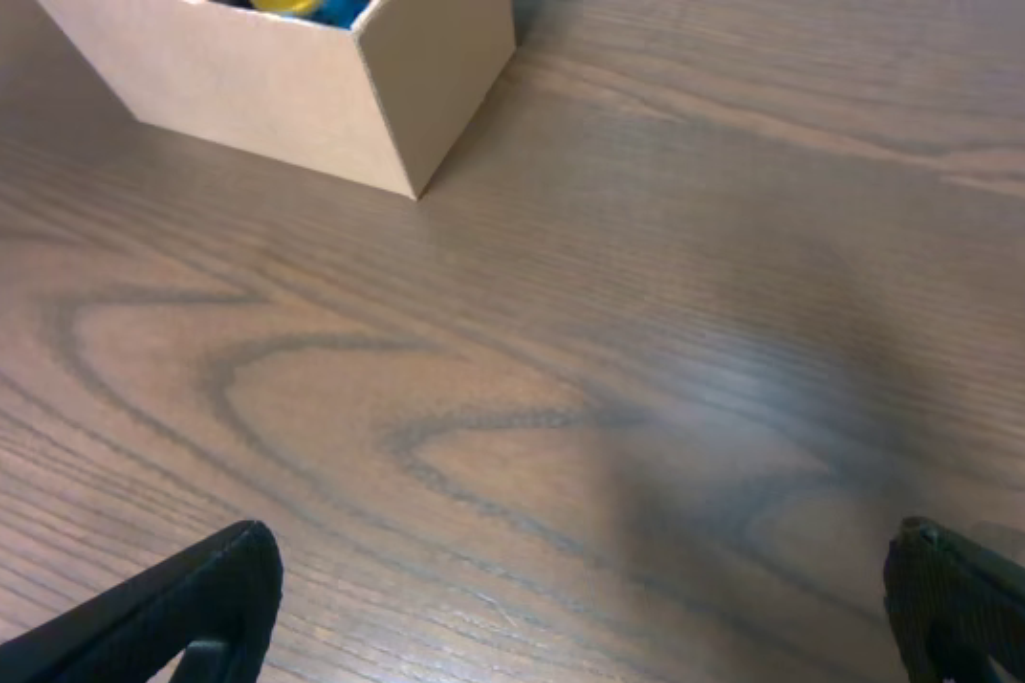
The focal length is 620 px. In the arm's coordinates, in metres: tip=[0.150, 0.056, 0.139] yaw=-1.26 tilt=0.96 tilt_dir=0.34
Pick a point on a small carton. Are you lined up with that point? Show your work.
Small carton: pixel (347, 102)
Going straight down, the gripper lands at: (594, 648)
Error right in the image: about -0.111 m
Error up in the image: about 0.219 m
Image right, in the arm's axes = (cos(yaw), sin(yaw)) = (cos(-1.26), sin(-1.26)) = (0.306, -0.952)
Image up, in the arm's axes = (-sin(yaw), cos(yaw)) = (0.952, 0.306)
Move = error right * image right + error up * image up = -0.111 * (0.306, -0.952) + 0.219 * (0.952, 0.306) = (0.175, 0.173) m
Goal = tip + move = (0.150, 0.056) + (0.175, 0.173) = (0.325, 0.229) m
Distance to move = sqrt(0.175^2 + 0.173^2) = 0.246 m
Lined up (within 0.02 m)? 0.246 >= 0.02, so no
